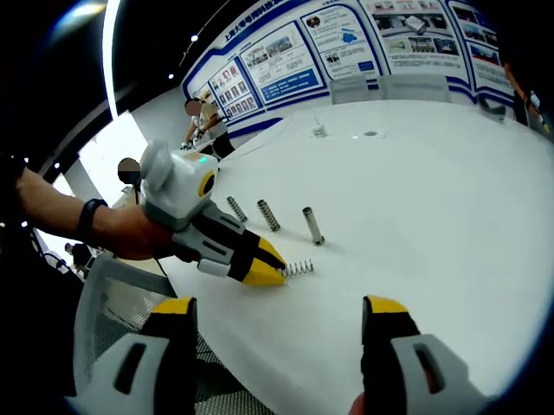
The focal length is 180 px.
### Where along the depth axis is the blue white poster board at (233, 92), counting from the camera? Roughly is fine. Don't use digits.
Two hundred seventy-four centimetres.

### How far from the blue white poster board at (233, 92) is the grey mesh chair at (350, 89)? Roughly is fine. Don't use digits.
Two hundred twenty-two centimetres.

